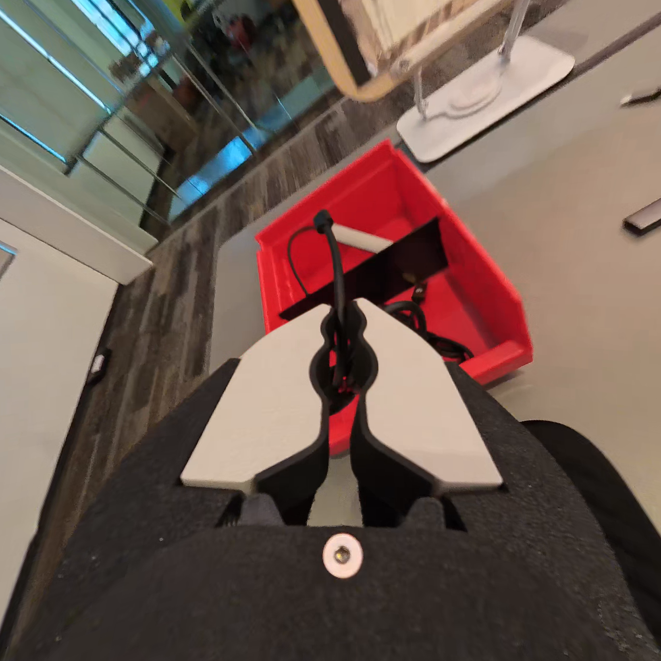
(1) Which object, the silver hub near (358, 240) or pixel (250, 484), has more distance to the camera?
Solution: The silver hub near (358, 240) is the farther one.
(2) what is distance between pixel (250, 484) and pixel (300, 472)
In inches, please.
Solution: Looks like 0.4 in.
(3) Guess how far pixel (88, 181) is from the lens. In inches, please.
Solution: Its depth is about 134.2 in.
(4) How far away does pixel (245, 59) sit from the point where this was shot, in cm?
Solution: The camera is 501.8 cm from pixel (245, 59).
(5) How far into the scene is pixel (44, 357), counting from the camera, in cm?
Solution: The depth is 242.1 cm.
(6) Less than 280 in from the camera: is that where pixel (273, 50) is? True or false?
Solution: true
